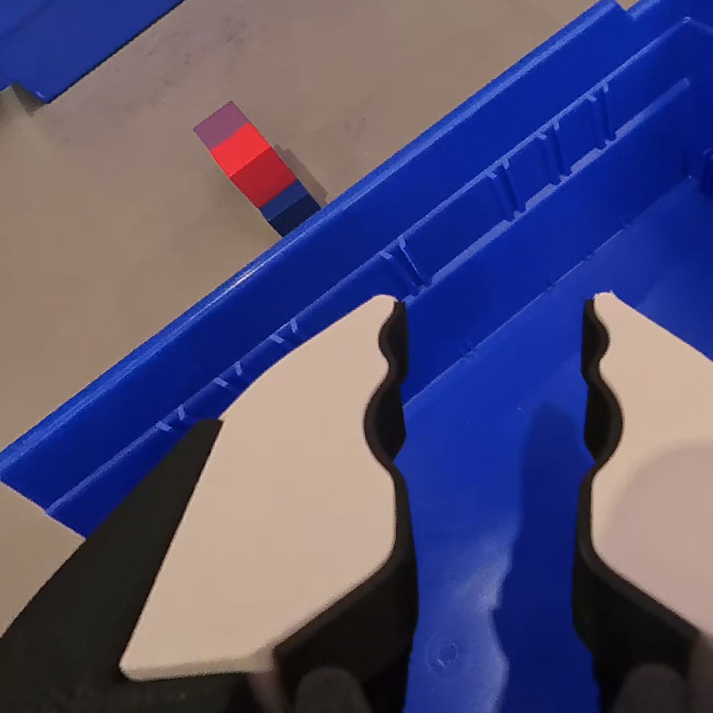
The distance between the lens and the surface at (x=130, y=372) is 0.214m.
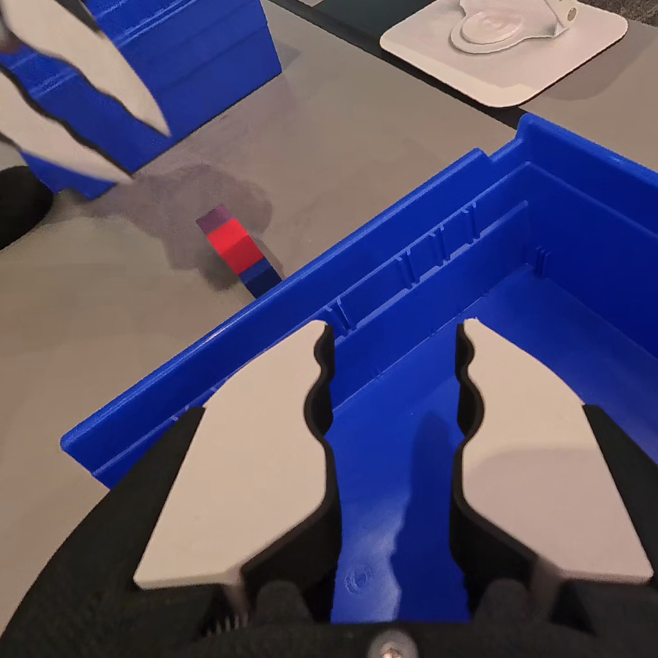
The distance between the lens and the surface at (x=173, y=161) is 0.528m.
